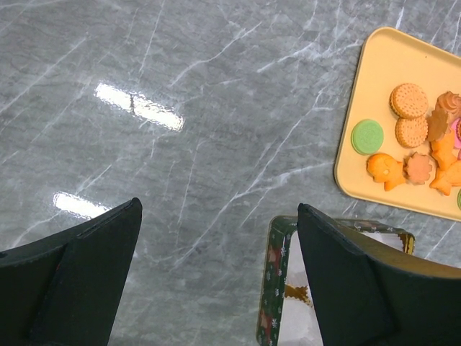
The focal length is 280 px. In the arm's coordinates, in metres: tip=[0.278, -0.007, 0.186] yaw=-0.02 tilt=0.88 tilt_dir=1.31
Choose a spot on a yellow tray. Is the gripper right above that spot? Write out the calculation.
Yellow tray: pixel (394, 58)
Going straight down, the gripper lands at: (182, 184)
Offset right in the picture ≈ 0.280 m
Offset up in the picture ≈ 0.170 m
Picture right, in the arm's axes = (cos(yaw), sin(yaw)) = (cos(-0.02), sin(-0.02)) = (1.000, -0.020)
Picture up, in the arm's axes = (-sin(yaw), cos(yaw)) = (0.020, 1.000)
Move = offset right * picture right + offset up * picture up = 0.280 * (1.000, -0.020) + 0.170 * (0.020, 1.000) = (0.283, 0.164) m
New position = tip + move = (0.278, -0.007) + (0.283, 0.164) = (0.561, 0.157) m
Distance to move = sqrt(0.283^2 + 0.164^2) = 0.327 m
Lined up (within 0.02 m)? 0.327 >= 0.02, so no
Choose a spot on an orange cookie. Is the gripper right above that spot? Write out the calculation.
Orange cookie: pixel (410, 130)
Going straight down, the gripper lands at: (182, 184)
Offset right in the picture ≈ 0.302 m
Offset up in the picture ≈ 0.073 m
Picture right, in the arm's axes = (cos(yaw), sin(yaw)) = (cos(-0.02), sin(-0.02)) = (1.000, -0.020)
Picture up, in the arm's axes = (-sin(yaw), cos(yaw)) = (0.020, 1.000)
Move = offset right * picture right + offset up * picture up = 0.302 * (1.000, -0.020) + 0.073 * (0.020, 1.000) = (0.303, 0.067) m
New position = tip + move = (0.278, -0.007) + (0.303, 0.067) = (0.581, 0.060) m
Distance to move = sqrt(0.303^2 + 0.067^2) = 0.310 m
Lined up (within 0.02 m)? 0.310 >= 0.02, so no
